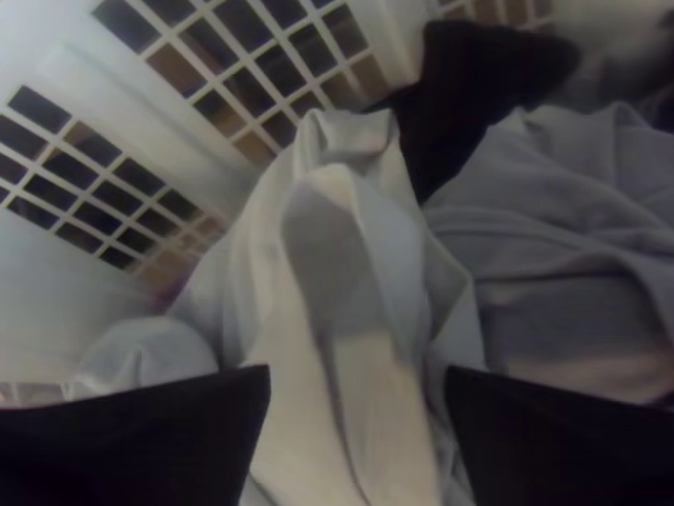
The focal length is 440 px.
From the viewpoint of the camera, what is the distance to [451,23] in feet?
0.738

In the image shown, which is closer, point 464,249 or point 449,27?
point 464,249

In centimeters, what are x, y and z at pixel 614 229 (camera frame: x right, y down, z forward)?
(8.1, -0.7, 11.1)

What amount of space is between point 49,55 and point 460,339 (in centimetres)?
20.8

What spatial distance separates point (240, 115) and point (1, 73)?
13.7cm

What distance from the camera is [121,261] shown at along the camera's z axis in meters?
0.291

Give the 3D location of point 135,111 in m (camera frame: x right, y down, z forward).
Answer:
(-0.106, -0.075, 0.207)

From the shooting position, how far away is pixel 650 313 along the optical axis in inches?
3.77

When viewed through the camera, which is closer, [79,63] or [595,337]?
[595,337]

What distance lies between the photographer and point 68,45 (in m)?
0.159

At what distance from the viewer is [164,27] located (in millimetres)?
176

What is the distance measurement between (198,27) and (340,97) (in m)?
0.099

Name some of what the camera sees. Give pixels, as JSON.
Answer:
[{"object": "light grey cloth", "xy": [335, 295]}]

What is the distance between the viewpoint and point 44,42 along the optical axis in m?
0.151

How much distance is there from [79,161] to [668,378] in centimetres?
27.7

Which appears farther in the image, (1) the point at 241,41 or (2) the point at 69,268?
(2) the point at 69,268

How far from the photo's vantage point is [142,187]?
25.0 centimetres

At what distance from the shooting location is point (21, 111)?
171mm
